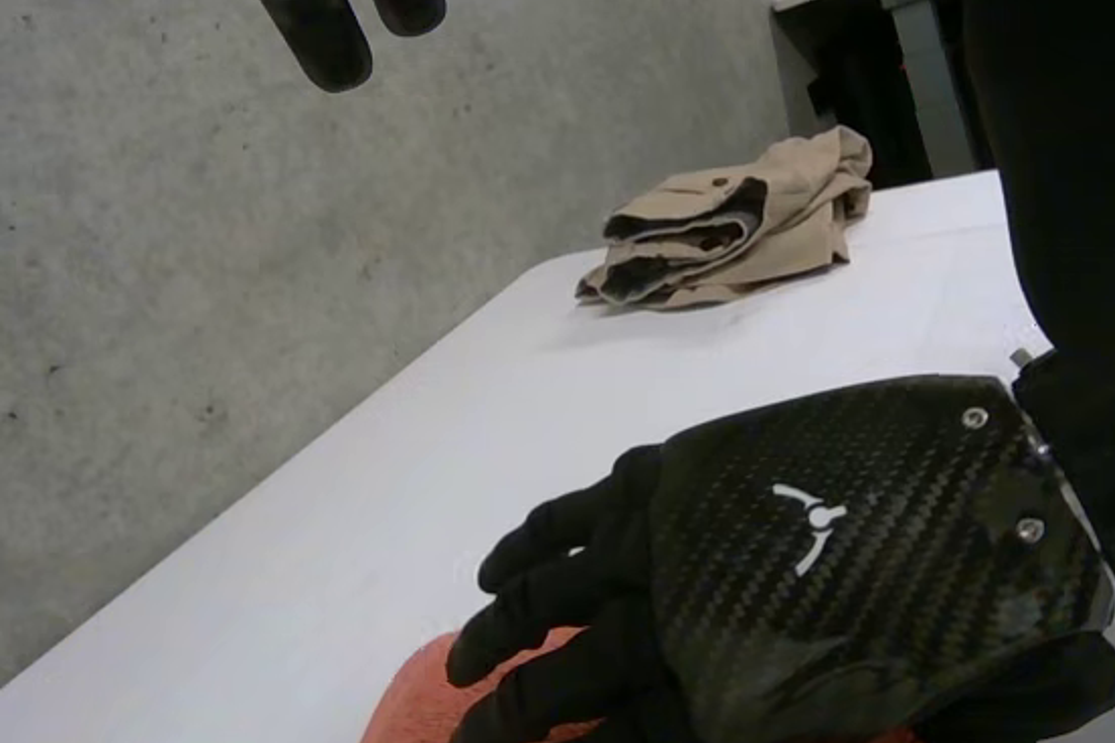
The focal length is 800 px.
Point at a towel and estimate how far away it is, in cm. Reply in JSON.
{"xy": [721, 233], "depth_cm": 65.8}
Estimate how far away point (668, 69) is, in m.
1.350
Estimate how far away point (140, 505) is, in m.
0.609
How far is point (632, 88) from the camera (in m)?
1.250
